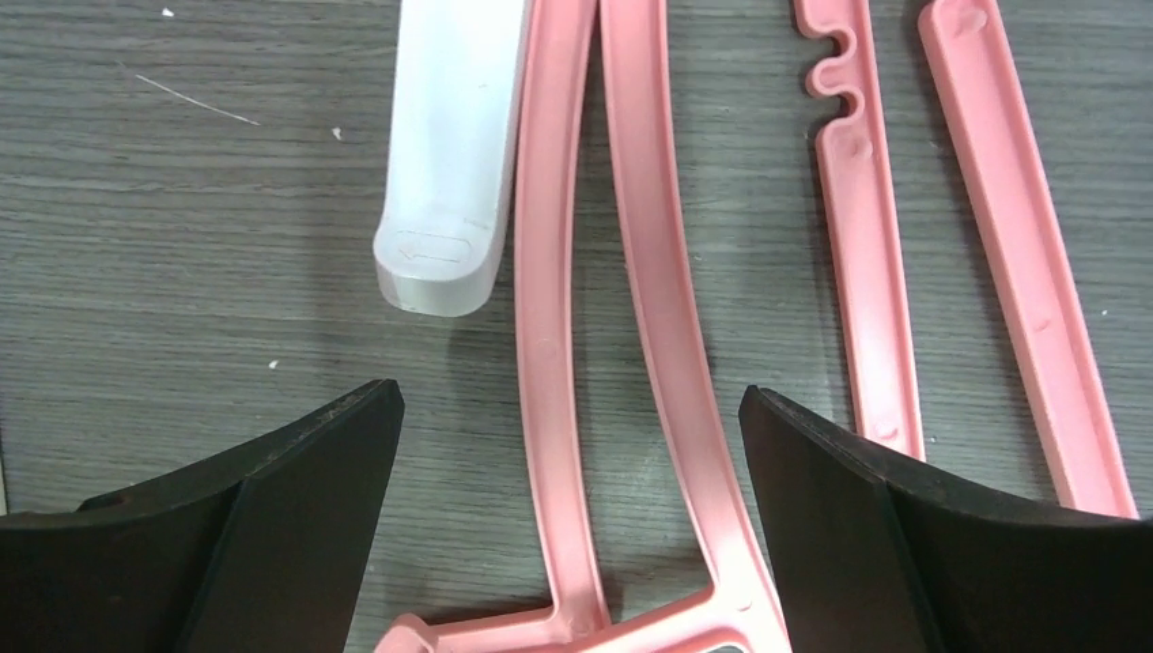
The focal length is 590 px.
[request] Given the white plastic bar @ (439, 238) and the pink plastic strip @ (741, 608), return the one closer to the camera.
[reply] The white plastic bar
